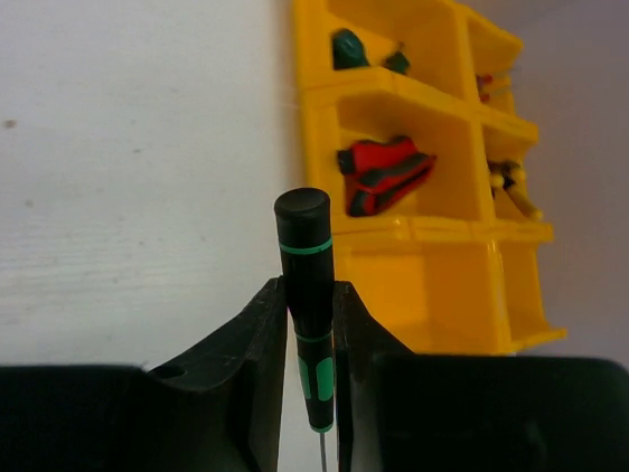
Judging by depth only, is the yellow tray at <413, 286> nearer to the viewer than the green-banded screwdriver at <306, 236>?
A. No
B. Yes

A

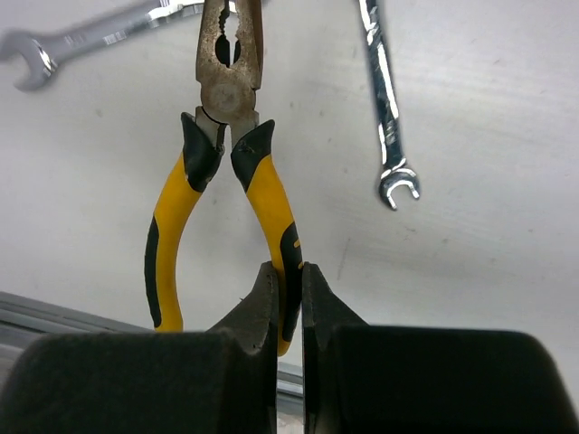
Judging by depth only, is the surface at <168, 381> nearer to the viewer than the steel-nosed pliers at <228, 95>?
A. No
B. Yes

B

